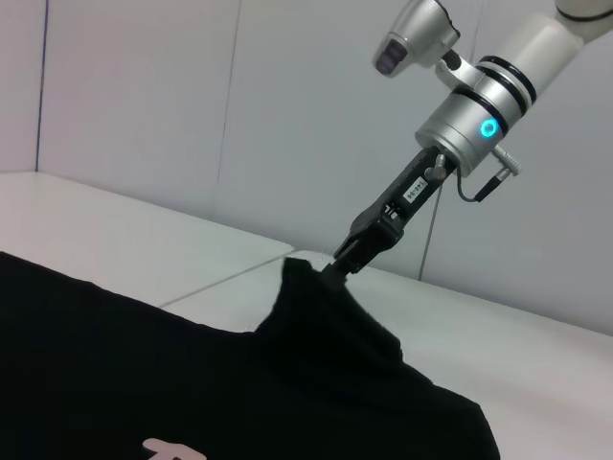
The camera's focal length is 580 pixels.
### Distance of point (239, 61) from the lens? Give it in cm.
Depth: 91.6cm.

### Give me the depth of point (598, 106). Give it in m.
0.740m or so.

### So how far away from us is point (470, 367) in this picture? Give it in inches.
Somewhere near 23.1in.

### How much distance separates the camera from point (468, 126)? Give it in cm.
Maybe 48.5cm.

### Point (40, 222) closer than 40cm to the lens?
no

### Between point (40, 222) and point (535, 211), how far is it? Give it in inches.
Looks like 26.5in.

